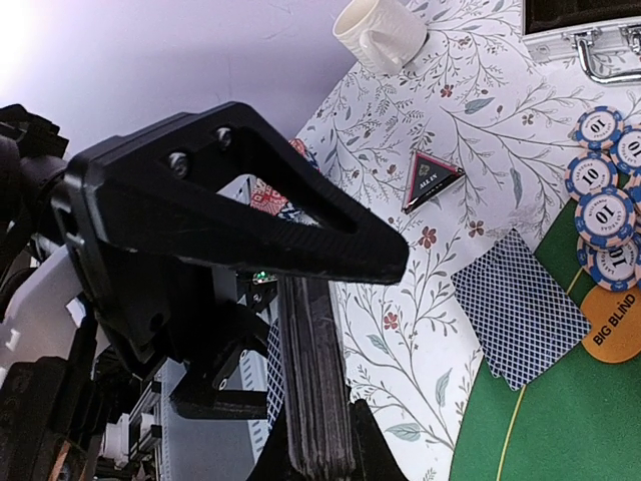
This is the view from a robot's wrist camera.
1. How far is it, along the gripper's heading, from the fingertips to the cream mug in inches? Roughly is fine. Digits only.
14
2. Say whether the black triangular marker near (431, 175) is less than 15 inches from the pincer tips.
yes
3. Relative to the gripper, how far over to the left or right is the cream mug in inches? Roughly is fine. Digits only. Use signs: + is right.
+3
